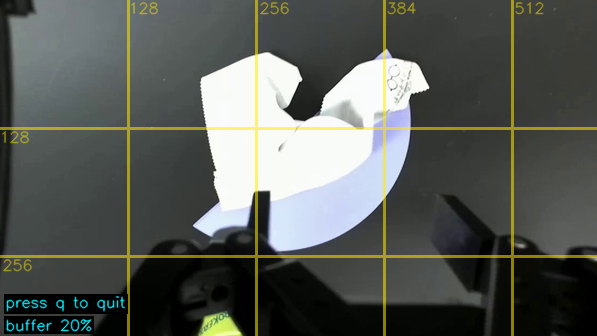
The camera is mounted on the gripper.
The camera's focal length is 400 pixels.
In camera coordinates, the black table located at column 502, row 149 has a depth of 40.5 cm.
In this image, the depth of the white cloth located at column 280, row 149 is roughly 38.9 cm.
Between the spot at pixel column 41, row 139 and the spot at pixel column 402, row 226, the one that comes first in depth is the spot at pixel column 41, row 139.
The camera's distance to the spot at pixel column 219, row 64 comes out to 35.4 cm.
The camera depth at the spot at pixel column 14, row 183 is 39.9 cm.
